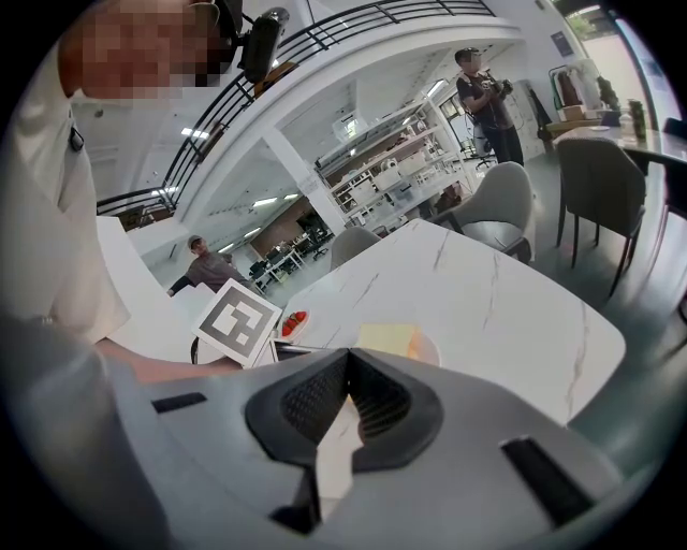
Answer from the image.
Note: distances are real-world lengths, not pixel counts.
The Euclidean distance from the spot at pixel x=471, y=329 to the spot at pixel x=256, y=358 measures 270mm.
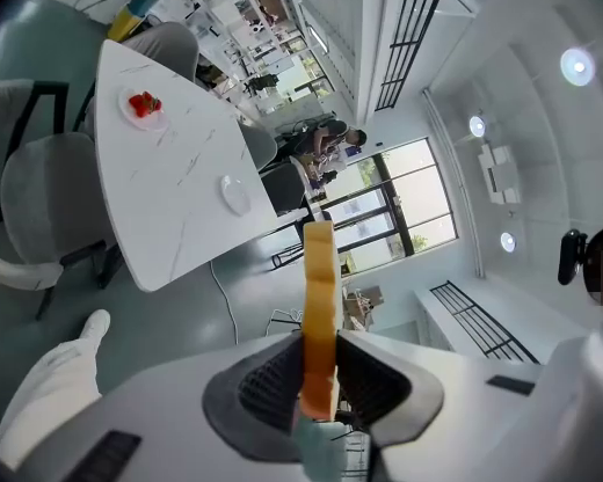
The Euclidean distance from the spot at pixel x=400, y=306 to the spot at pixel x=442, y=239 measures 1976mm.
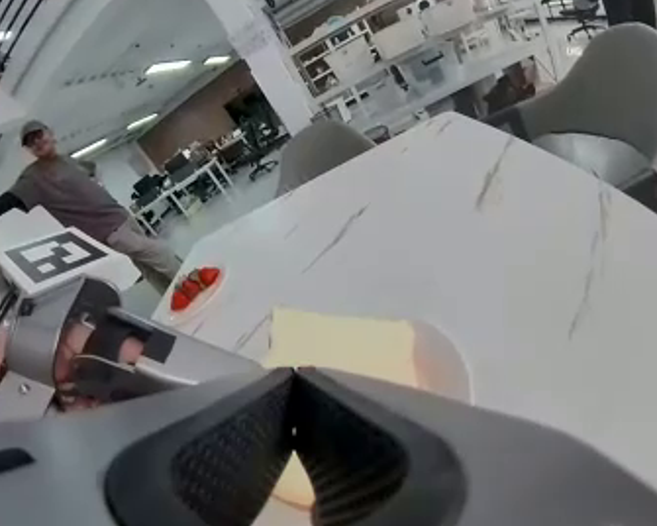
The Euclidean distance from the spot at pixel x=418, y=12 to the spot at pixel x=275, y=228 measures 2071mm.
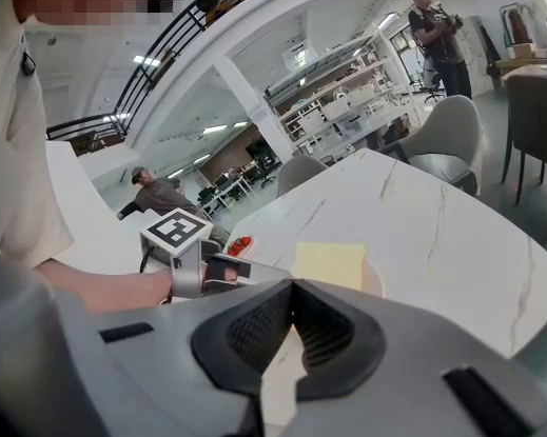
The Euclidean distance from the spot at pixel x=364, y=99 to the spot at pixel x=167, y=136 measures 3946mm.
